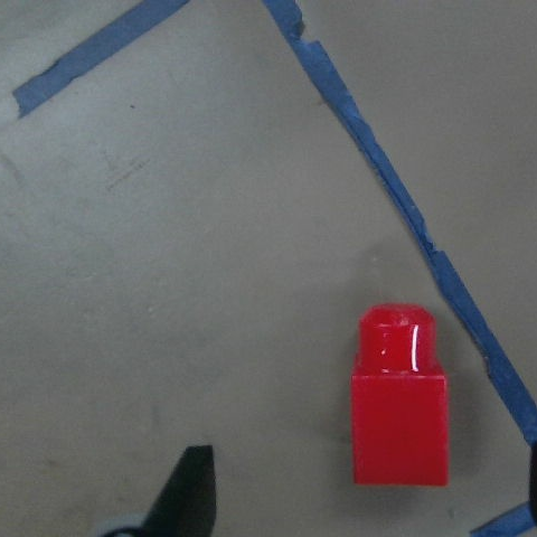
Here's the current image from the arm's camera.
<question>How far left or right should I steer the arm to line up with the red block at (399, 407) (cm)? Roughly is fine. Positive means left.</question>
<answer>-1</answer>
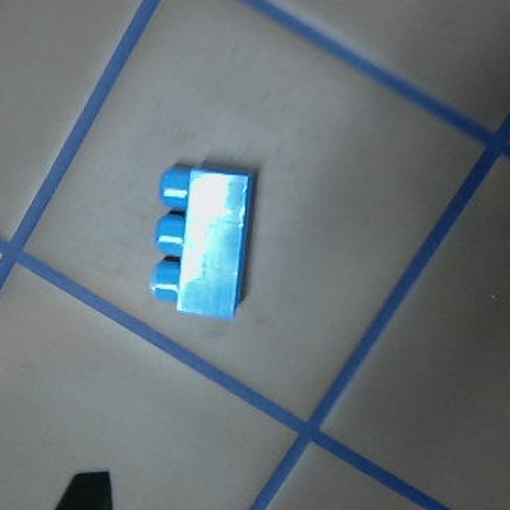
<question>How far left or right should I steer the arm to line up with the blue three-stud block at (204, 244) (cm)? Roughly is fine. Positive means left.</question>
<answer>+6</answer>
